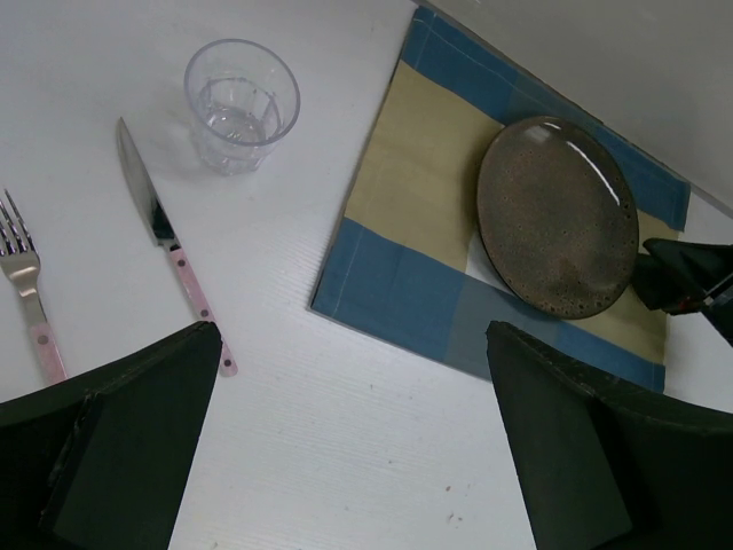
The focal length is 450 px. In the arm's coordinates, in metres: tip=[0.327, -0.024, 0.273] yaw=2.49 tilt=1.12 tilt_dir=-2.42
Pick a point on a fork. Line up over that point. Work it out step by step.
Fork: at (18, 257)
Spot straight below the gripper: (249, 352)
Offset right in the picture: about -0.173 m
Offset up in the picture: about 0.068 m
Picture right, in the arm's axes = (cos(yaw), sin(yaw)) = (cos(2.49), sin(2.49)) = (-0.795, 0.606)
Picture up, in the arm's axes = (-sin(yaw), cos(yaw)) = (-0.606, -0.795)
Move = offset right * picture right + offset up * picture up = -0.173 * (-0.795, 0.606) + 0.068 * (-0.606, -0.795) = (0.096, -0.159) m
New position = tip + move = (0.327, -0.024) + (0.096, -0.159) = (0.423, -0.183) m
Distance to move = sqrt(0.096^2 + (-0.159)^2) = 0.186 m
Lined up to begin with (within 0.02 m)? 0.186 >= 0.02, so no
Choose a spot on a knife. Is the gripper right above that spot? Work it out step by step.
Knife: at (141, 186)
Spot straight below the gripper: (249, 352)
Offset right in the picture: about -0.095 m
Offset up in the picture: about 0.135 m
Picture right, in the arm's axes = (cos(yaw), sin(yaw)) = (cos(2.49), sin(2.49)) = (-0.795, 0.606)
Picture up, in the arm's axes = (-sin(yaw), cos(yaw)) = (-0.606, -0.795)
Move = offset right * picture right + offset up * picture up = -0.095 * (-0.795, 0.606) + 0.135 * (-0.606, -0.795) = (-0.006, -0.165) m
New position = tip + move = (0.327, -0.024) + (-0.006, -0.165) = (0.321, -0.189) m
Distance to move = sqrt((-0.006)^2 + (-0.165)^2) = 0.165 m
Lined up (within 0.02 m)? 0.165 >= 0.02, so no
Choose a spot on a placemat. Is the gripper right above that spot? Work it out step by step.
Placemat: at (408, 277)
Spot straight below the gripper: (249, 352)
Offset right in the picture: about 0.151 m
Offset up in the picture: about 0.075 m
Picture right, in the arm's axes = (cos(yaw), sin(yaw)) = (cos(2.49), sin(2.49)) = (-0.795, 0.606)
Picture up, in the arm's axes = (-sin(yaw), cos(yaw)) = (-0.606, -0.795)
Move = offset right * picture right + offset up * picture up = 0.151 * (-0.795, 0.606) + 0.075 * (-0.606, -0.795) = (-0.165, 0.032) m
New position = tip + move = (0.327, -0.024) + (-0.165, 0.032) = (0.162, 0.008) m
Distance to move = sqrt((-0.165)^2 + 0.032^2) = 0.168 m
Lined up (within 0.02 m)? 0.168 >= 0.02, so no
